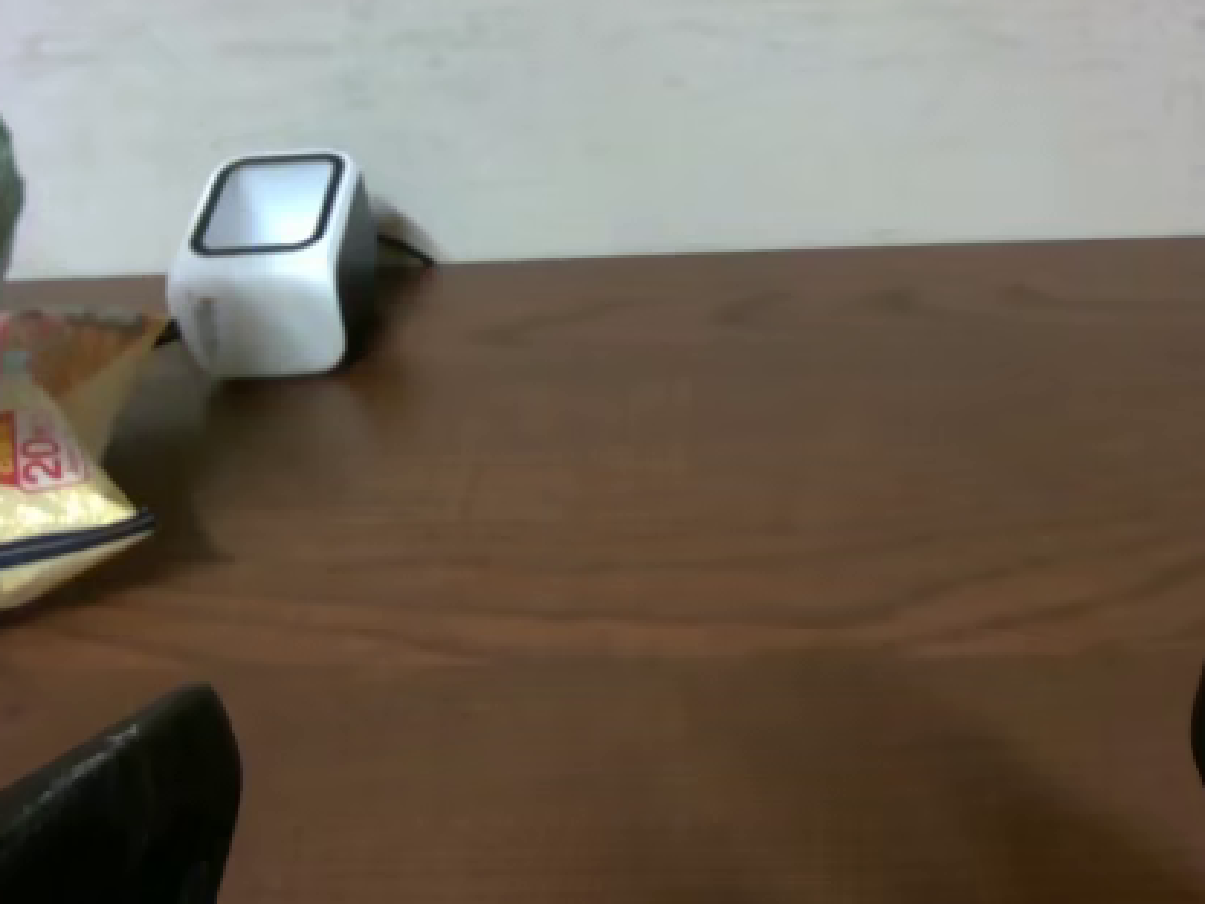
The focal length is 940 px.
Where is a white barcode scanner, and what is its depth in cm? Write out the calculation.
Location: (270, 291)
Edge pixels: (175, 263), (375, 263)
Apparent size = 375 - 175 = 200 px
True size ≈ 10.1 cm
Distance = focal length * true size / apparent size = 940 * 10.1 / 200 = 47.5 cm
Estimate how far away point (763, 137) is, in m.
0.569
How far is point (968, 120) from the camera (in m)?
0.561
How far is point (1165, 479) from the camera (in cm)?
38.4
